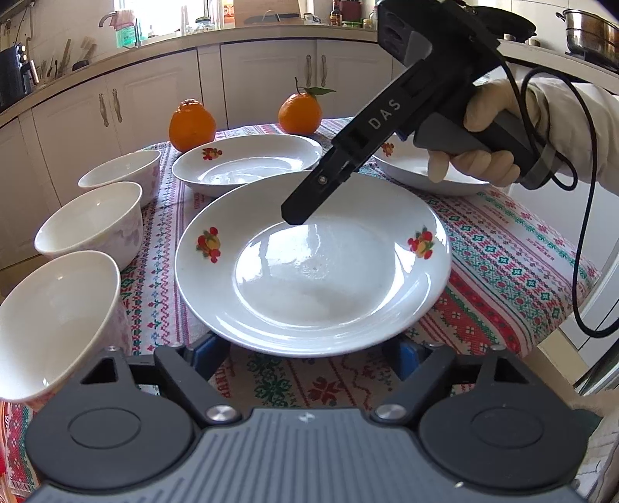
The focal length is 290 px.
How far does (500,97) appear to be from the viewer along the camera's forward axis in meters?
0.143

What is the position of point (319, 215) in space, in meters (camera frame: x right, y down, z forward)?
(0.010, -0.036, 0.232)

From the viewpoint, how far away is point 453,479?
0.122 ft

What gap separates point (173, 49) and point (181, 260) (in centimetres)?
102.5

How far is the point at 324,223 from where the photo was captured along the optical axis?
0.745 feet

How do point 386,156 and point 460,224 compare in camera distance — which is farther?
point 386,156

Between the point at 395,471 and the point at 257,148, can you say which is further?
the point at 257,148

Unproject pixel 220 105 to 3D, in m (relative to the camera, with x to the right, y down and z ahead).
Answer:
(-0.334, -0.599, 0.971)

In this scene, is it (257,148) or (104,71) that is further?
(104,71)

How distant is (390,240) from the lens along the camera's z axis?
20.7cm

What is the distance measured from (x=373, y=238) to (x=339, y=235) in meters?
0.025

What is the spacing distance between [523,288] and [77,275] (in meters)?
0.326

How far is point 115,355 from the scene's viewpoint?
0.262ft

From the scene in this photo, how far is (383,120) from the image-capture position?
131 millimetres

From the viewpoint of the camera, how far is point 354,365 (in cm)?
14.8

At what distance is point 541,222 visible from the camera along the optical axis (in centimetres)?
26.7

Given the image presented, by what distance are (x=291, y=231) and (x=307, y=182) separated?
0.197 ft

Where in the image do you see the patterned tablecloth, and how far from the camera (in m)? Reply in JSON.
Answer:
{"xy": [503, 263], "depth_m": 0.211}
